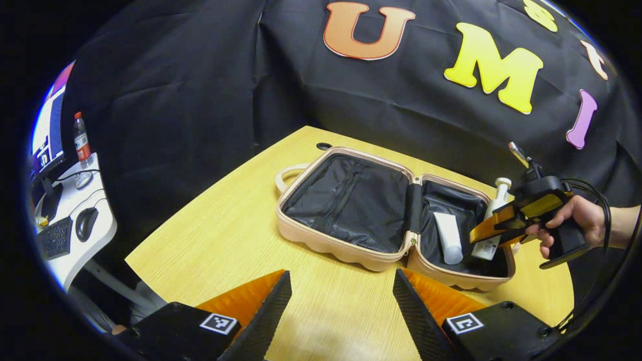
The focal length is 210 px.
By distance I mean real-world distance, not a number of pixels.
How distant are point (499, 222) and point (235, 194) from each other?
495 millimetres

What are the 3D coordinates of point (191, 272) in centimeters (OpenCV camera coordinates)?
(-20.8, 15.7, 24.9)

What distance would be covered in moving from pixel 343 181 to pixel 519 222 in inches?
13.43

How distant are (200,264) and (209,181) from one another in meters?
0.632

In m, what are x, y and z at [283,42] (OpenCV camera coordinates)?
(-0.162, -0.584, 0.612)

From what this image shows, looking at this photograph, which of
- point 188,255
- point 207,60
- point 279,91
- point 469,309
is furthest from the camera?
point 279,91

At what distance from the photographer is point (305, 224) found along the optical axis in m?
0.300

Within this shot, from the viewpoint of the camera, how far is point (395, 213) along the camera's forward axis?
352 mm

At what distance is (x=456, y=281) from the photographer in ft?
0.810

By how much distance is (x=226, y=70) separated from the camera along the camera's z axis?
62.2 cm

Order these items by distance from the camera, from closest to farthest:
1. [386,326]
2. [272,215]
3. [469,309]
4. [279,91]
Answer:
[469,309], [386,326], [272,215], [279,91]

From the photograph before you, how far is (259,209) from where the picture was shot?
389 mm

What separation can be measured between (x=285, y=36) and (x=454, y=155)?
801 mm

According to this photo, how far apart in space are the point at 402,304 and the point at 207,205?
1.278 feet

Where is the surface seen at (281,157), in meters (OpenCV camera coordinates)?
(-0.109, -0.073, 0.561)

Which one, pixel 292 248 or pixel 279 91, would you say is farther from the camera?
pixel 279 91

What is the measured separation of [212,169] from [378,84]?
2.405 feet

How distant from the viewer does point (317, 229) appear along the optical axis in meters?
0.295

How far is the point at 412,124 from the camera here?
0.631 meters

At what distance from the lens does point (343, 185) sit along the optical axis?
0.405 m

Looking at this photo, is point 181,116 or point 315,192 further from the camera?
point 181,116

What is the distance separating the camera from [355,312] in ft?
0.775

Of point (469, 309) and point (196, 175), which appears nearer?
point (469, 309)
